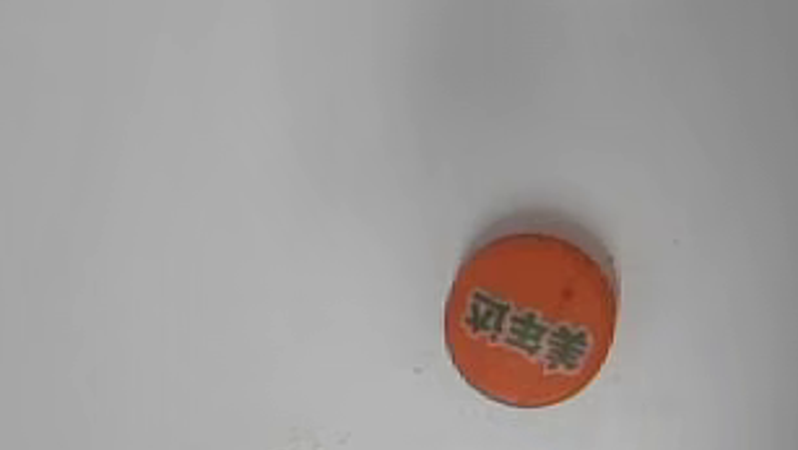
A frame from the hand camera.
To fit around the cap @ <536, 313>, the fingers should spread 2.9 cm.
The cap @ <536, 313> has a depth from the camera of 20.8 cm.
